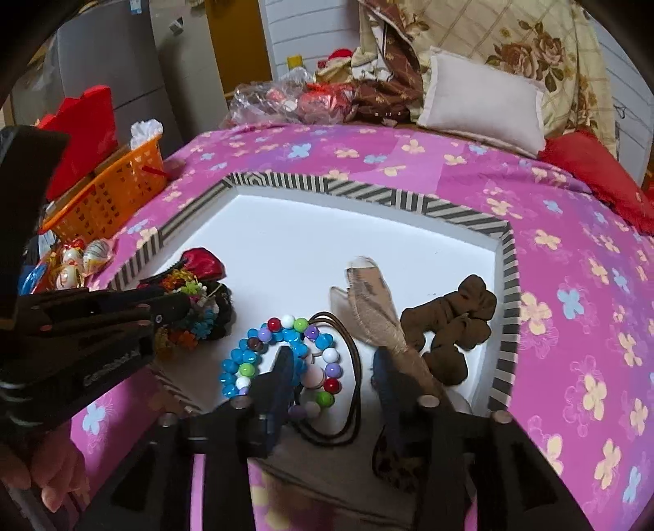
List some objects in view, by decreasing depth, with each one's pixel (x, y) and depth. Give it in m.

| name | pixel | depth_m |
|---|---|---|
| white tray | [282, 241] | 0.237 |
| colorful beaded bracelet | [239, 369] | 0.147 |
| beige bow scrunchie | [367, 310] | 0.142 |
| dark brown scrunchie | [459, 317] | 0.138 |
| brown hair tie | [353, 420] | 0.130 |

